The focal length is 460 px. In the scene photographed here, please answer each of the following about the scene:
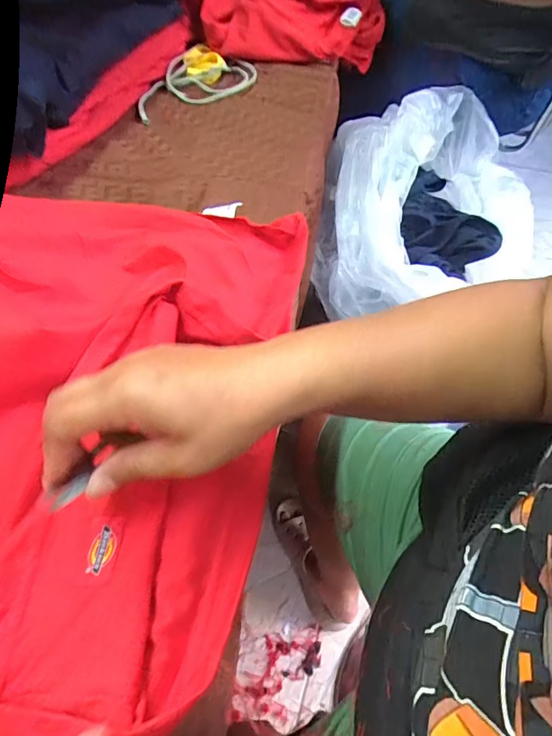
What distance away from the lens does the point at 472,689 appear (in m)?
0.211

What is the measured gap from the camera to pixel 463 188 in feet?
2.811

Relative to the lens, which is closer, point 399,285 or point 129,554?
point 129,554

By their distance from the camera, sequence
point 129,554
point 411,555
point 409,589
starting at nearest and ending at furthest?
point 129,554
point 409,589
point 411,555

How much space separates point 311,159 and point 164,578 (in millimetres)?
466

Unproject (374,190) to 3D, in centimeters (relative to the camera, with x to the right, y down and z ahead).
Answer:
(11.0, -19.8, 51.2)

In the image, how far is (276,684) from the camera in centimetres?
80.3

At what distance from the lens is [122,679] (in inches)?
9.13

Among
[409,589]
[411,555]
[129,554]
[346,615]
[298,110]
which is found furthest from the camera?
[346,615]

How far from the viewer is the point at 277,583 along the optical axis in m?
0.891

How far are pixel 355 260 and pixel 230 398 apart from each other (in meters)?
0.406

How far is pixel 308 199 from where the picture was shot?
49.7 cm

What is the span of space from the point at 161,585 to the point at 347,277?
447mm

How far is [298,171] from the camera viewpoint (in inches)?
19.91

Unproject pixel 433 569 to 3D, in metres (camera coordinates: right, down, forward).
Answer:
(0.103, 0.132, 0.300)

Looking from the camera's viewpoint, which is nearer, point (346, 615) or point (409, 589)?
point (409, 589)

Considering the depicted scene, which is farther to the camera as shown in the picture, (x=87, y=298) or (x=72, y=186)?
(x=72, y=186)

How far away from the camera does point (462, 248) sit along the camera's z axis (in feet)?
2.270

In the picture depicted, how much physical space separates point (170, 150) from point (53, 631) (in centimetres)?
48.6

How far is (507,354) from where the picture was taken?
268 millimetres

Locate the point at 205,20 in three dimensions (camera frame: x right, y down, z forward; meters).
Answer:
(-0.097, -0.480, 0.633)

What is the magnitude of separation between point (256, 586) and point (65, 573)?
699mm

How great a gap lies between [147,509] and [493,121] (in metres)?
0.965
